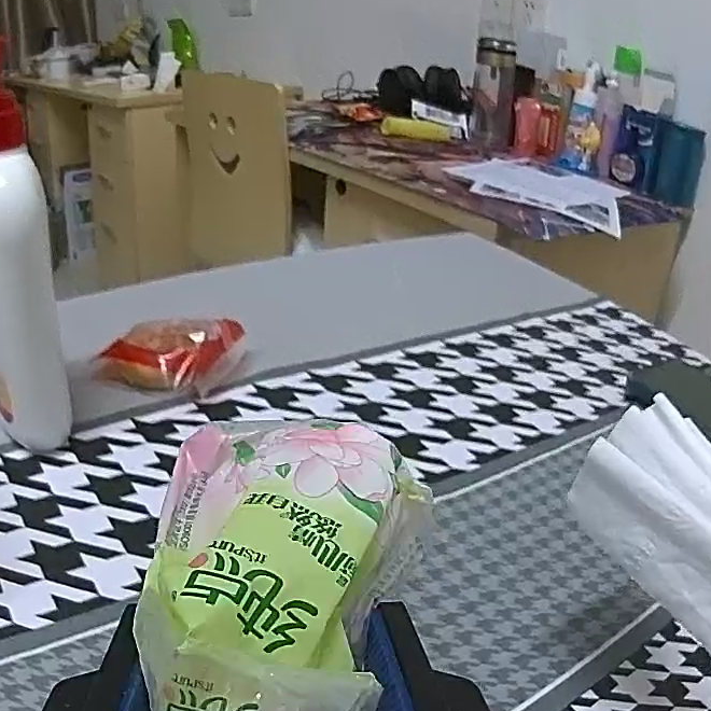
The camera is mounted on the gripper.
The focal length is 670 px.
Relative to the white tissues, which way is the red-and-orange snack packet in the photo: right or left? Left
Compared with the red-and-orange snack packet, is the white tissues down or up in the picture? Down
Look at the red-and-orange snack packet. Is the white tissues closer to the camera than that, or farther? Closer
